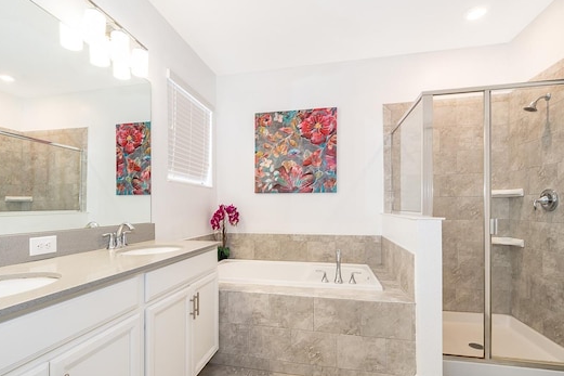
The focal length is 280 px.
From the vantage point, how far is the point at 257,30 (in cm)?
239

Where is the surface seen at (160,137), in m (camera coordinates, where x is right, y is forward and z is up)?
(-0.93, 2.11, 0.38)

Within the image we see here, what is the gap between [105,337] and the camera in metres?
0.94

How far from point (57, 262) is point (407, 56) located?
3.19m

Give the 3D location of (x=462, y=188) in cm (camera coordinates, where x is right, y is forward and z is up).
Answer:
(166, 266, -1)

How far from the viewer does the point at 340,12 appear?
2204 millimetres

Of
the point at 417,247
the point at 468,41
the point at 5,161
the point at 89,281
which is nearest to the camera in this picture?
the point at 89,281

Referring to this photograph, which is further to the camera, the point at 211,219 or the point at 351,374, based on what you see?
the point at 211,219

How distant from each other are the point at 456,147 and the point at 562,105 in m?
0.73

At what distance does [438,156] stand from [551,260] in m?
1.14

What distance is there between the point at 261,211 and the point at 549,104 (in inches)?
97.9

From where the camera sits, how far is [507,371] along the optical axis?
6.00 ft

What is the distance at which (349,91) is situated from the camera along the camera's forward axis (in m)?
2.91

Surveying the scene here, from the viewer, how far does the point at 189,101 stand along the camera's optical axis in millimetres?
2595

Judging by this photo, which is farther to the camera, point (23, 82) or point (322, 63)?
point (322, 63)

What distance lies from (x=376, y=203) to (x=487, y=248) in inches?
38.9

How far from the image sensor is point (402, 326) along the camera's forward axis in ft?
5.77

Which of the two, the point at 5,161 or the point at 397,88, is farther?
the point at 397,88

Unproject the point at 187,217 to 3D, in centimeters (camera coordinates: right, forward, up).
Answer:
(-85, 246, -27)

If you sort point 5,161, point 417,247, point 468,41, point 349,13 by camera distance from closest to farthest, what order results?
point 5,161
point 417,247
point 349,13
point 468,41

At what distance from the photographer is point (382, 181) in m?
2.81

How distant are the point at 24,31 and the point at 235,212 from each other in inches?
81.3

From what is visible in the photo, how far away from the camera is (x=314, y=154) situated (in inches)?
114
